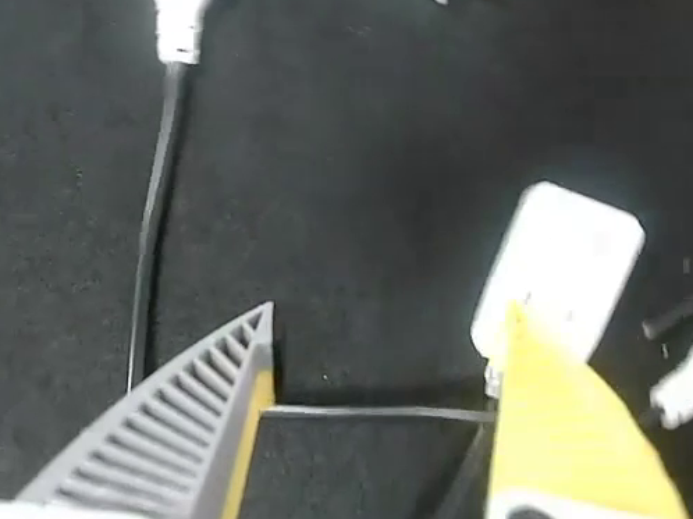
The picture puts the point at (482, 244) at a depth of 19.1 centimeters.
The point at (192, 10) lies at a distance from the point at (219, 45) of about 1.3 centimeters.
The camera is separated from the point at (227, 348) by 11.7 centimeters.
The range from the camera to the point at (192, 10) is 18.6 centimeters.
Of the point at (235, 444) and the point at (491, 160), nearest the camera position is the point at (235, 444).
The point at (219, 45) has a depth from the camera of 19.1 centimeters.
